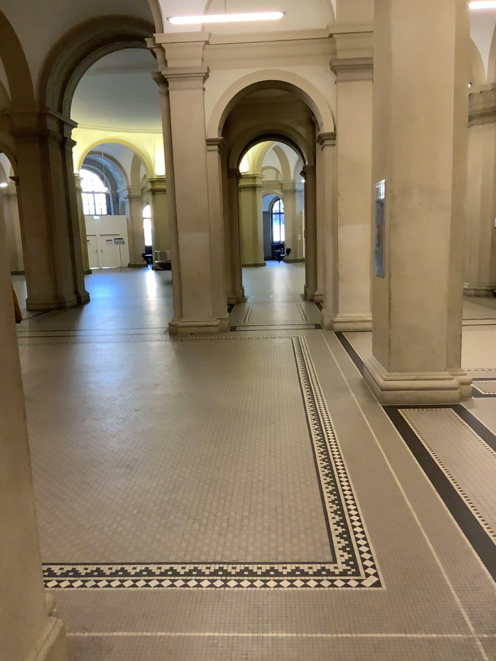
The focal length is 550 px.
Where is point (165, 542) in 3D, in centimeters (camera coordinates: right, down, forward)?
(-43, 117, 292)

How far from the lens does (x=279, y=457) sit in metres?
3.99

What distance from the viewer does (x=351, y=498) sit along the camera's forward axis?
131 inches

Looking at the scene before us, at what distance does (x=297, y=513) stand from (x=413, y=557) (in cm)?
71

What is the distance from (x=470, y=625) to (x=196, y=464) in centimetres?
211

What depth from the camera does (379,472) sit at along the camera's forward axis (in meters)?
3.66

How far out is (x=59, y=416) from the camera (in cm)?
498

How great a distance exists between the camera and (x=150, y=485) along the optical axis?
360 cm

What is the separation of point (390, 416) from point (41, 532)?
2958 mm

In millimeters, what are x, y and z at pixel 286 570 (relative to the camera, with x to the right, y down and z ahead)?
(192, 1191, 2641)

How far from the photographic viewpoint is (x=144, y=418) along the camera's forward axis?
4.89 metres

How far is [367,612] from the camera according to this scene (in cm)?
234

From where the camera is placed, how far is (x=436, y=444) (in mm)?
4094

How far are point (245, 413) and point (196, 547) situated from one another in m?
2.13

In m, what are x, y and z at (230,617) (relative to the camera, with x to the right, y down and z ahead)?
(-0.07, 1.25, 2.34)

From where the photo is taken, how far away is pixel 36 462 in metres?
3.99

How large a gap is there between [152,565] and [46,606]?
745 millimetres
